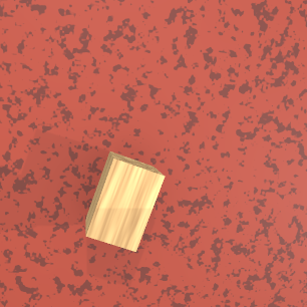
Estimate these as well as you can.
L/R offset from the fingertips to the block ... Left 0.3cm
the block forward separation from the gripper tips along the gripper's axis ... 2.7cm
